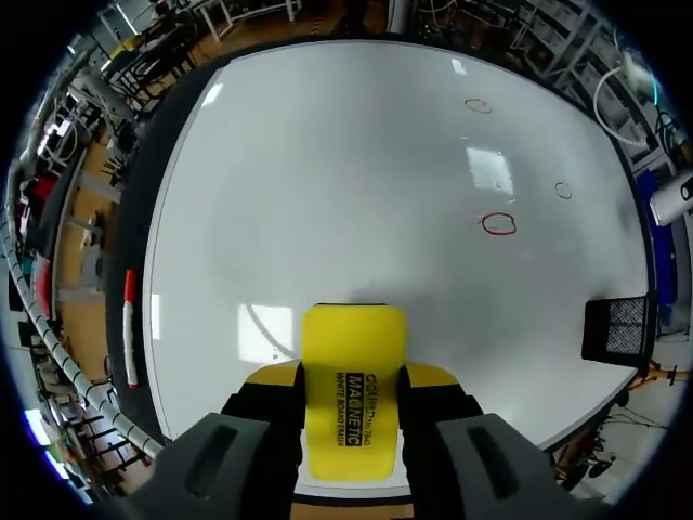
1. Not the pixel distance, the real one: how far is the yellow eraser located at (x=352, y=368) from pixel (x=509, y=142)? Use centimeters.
I get 28.0cm.
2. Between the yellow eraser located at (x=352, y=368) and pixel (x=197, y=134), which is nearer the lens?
The yellow eraser located at (x=352, y=368) sits closer.
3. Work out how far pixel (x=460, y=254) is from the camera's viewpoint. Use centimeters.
Approximately 17.2cm.
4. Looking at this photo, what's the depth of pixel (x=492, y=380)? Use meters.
0.154m, roughly.
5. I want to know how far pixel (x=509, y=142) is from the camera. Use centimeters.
Roughly 19.0cm from the viewpoint.
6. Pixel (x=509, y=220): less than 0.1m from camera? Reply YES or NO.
NO
